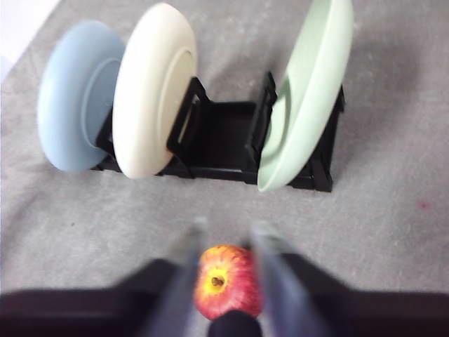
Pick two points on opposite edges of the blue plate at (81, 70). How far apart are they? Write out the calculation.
True size: about 18.2 cm
Edge pixels: (65, 169), (90, 21)
Size in the image = sqrt((90 - 65)^2 + (169 - 21)^2) = 150 px
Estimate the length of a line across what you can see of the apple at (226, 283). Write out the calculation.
True size: about 5.5 cm
Edge pixels: (224, 244), (228, 310)
Size in the image = sqrt((228 - 224)^2 + (310 - 244)^2) = 66 px
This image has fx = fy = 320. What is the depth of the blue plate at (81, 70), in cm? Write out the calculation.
Distance = focal length * true size / size in the image = 320 * 18.2 / 150 = 38.8 cm
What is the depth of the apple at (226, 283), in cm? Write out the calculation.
Distance = focal length * true size / size in the image = 320 * 5.5 / 66 = 26.7 cm
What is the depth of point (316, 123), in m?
0.221
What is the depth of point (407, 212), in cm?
30.1
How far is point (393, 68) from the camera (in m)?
0.378
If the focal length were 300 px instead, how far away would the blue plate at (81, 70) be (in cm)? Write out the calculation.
Distance = focal length * true size / size in the image = 300 * 18.2 / 150 = 36.4 cm
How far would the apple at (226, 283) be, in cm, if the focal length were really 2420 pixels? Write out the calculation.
Distance = focal length * true size / size in the image = 2420 * 5.5 / 66 = 201.7 cm
